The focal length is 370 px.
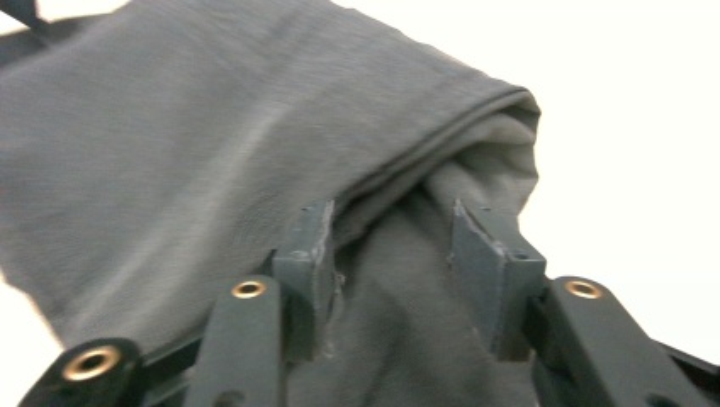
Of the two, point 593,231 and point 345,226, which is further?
point 593,231

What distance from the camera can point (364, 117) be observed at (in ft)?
0.43

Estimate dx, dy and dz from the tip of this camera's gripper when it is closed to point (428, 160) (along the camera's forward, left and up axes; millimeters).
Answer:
(15, -15, 21)

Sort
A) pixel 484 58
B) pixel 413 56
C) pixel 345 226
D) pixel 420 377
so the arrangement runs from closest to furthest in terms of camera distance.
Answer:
pixel 420 377, pixel 345 226, pixel 413 56, pixel 484 58

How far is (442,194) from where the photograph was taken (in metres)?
0.14

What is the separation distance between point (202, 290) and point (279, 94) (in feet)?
0.28

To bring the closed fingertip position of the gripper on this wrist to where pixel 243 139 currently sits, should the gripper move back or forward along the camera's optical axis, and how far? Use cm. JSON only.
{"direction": "forward", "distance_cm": 3.5}

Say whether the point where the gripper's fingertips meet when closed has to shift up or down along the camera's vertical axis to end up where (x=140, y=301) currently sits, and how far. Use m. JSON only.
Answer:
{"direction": "down", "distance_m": 0.026}

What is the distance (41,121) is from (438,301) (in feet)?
0.68

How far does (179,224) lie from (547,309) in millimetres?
128

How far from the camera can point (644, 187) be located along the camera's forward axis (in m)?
0.17

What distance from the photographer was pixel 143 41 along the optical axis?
0.19m

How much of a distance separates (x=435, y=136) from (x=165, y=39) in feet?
0.51

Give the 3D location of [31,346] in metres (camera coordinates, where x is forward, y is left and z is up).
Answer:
(0.153, 0.137, -0.060)

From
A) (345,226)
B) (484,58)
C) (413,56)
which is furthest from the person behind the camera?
(484,58)

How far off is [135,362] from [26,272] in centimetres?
13.7

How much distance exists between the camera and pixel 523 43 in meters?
0.24

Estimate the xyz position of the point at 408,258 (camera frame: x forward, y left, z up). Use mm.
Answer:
(126, -17, -19)

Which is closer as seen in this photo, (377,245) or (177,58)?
(377,245)

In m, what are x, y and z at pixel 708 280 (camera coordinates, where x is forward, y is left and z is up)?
(0.148, -0.141, -0.031)

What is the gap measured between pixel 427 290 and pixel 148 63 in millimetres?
176

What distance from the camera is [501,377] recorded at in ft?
0.33

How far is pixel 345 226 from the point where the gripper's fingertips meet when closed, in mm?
19

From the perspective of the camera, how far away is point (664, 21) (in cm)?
24.2

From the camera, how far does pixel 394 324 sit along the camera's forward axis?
109 millimetres

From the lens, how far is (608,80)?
0.22 metres

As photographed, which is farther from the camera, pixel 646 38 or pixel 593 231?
pixel 646 38
